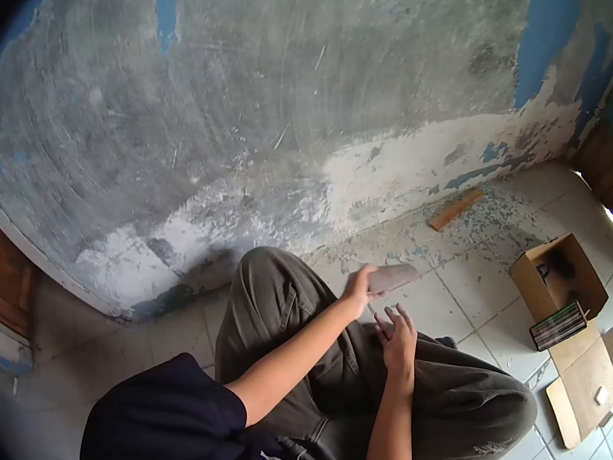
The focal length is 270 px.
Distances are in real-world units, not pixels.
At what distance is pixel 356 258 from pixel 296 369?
392 mm

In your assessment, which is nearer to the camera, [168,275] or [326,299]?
[326,299]

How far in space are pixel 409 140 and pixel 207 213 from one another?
44.3cm

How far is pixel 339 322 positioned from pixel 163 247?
1.271 feet

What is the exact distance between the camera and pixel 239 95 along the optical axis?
347mm

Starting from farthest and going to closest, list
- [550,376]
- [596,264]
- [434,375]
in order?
[596,264] > [550,376] > [434,375]

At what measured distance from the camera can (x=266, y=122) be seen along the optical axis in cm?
39.9

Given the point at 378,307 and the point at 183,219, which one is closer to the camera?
the point at 183,219

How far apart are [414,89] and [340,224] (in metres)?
0.380

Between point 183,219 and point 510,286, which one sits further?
point 510,286

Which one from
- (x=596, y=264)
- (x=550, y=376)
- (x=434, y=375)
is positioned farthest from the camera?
(x=596, y=264)

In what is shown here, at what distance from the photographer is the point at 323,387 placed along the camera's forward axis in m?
0.425

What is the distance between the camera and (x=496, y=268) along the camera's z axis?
0.617m

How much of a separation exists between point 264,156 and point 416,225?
1.649ft

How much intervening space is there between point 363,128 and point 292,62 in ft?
0.652

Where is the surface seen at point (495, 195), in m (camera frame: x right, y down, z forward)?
(0.651, -0.129, 0.775)

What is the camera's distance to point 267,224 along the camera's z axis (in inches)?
23.20

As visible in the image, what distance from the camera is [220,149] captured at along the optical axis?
405 millimetres

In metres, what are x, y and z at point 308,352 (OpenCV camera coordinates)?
(-0.003, 0.194, 0.401)

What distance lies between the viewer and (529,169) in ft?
2.792

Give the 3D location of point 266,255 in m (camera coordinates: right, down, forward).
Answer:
(-0.071, 0.045, 0.475)

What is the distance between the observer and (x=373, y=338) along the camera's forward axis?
0.479m

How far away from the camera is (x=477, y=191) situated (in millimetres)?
791
